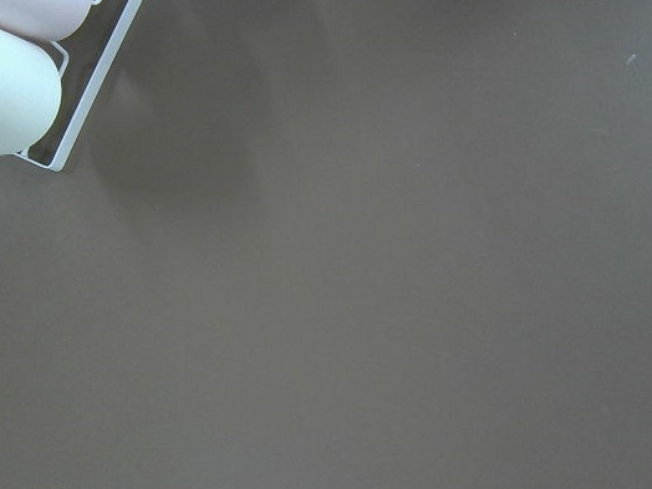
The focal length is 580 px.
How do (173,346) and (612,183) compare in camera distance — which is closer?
(612,183)

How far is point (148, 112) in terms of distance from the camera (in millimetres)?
436

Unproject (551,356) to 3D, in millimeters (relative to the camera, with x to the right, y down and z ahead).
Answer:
(154, 76, 395)

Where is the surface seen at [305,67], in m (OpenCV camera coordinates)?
(-0.015, -0.131, 0.425)

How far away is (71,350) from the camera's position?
17.05 inches

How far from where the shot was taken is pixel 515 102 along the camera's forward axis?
1.333 feet

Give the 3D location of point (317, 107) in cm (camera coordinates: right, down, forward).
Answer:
(-0.6, -10.1, 42.2)

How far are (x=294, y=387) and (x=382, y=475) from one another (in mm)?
85

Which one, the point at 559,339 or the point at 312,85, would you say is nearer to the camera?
the point at 559,339

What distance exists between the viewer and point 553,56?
0.41m

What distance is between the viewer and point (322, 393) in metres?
0.41

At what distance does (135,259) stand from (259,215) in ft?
0.32

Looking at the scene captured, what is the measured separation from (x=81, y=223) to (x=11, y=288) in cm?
7.3

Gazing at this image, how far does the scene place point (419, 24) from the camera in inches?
16.41

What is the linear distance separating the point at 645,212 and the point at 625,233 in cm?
2.0

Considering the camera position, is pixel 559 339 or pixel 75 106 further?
pixel 75 106

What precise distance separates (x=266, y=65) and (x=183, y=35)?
0.07 meters

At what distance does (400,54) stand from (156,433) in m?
0.33

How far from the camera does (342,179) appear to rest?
417 mm

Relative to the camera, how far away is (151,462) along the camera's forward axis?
42.2 cm

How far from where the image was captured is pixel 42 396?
43.4 cm
